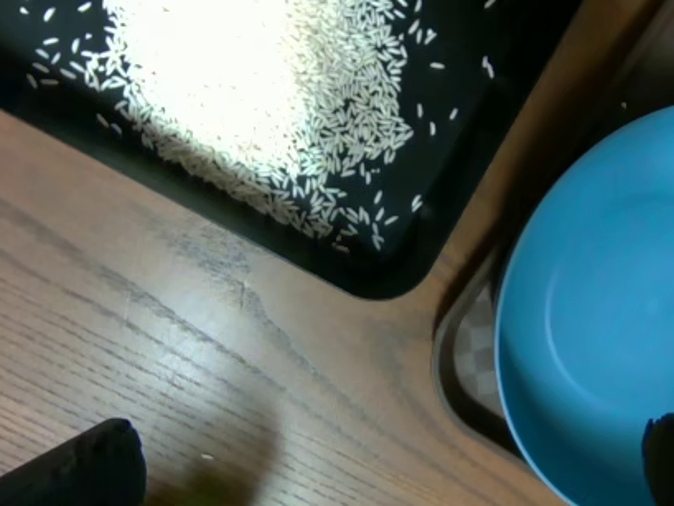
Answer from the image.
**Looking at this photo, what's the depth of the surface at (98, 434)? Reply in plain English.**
The depth of the surface at (98, 434) is 3.5 inches.

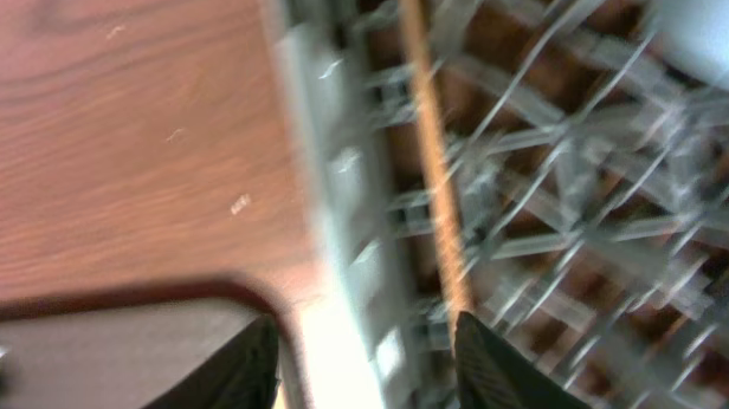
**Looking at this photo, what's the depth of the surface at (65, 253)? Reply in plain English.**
The depth of the surface at (65, 253) is 10.9 inches.

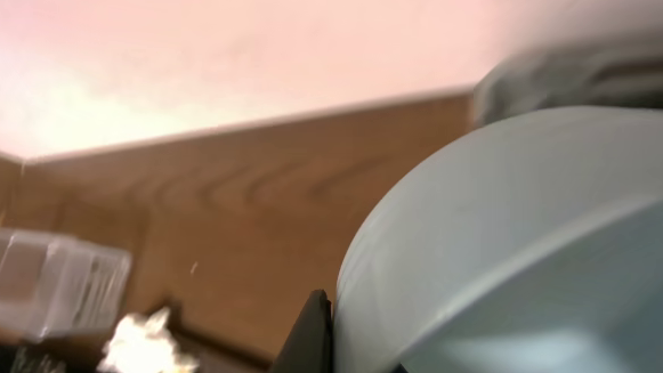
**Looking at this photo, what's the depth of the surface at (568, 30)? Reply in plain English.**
The depth of the surface at (568, 30) is 11.5 inches.

